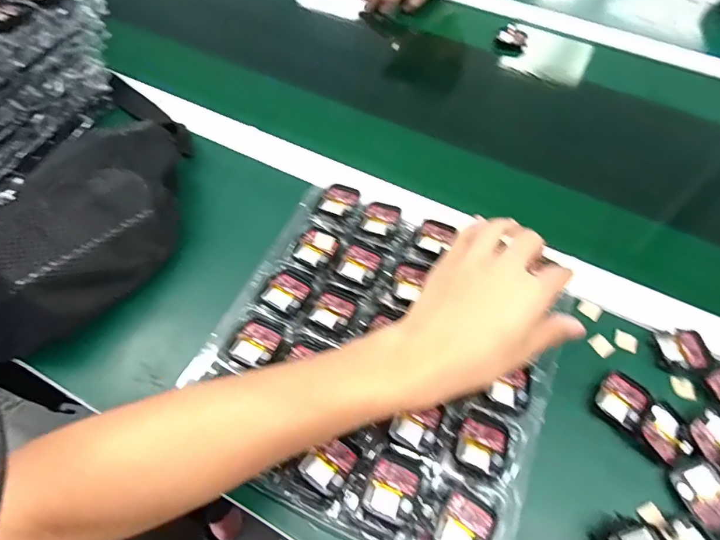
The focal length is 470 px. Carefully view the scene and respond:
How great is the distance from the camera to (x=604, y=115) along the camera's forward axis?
984 millimetres

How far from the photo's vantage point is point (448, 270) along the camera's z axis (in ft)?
1.111

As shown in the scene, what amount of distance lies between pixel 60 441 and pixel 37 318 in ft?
0.525

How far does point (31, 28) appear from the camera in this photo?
452mm

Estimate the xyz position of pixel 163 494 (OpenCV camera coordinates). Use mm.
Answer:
(-111, 126, 263)

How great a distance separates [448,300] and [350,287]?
128mm

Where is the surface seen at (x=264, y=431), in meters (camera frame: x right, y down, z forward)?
(-0.056, 0.095, 0.276)

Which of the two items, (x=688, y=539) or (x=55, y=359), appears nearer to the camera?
(x=688, y=539)

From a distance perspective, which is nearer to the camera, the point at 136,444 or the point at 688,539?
the point at 136,444

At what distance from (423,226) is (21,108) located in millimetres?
425

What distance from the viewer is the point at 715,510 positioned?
1.119ft

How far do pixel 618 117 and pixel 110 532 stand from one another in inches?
41.82

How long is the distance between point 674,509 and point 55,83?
68.5 centimetres

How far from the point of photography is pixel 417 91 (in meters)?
1.296

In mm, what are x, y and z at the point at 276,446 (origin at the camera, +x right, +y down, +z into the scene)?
(-50, 105, 280)

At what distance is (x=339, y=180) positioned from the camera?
48.6 centimetres

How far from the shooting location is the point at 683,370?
0.404m

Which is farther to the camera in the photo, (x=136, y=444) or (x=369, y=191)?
(x=369, y=191)

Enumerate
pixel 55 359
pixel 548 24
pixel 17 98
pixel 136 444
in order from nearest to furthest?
1. pixel 136 444
2. pixel 55 359
3. pixel 17 98
4. pixel 548 24

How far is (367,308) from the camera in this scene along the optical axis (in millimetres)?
415

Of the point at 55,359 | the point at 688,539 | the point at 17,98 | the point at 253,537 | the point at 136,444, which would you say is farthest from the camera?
the point at 253,537

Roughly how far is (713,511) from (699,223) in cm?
61.9

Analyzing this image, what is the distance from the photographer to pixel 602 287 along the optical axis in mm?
446
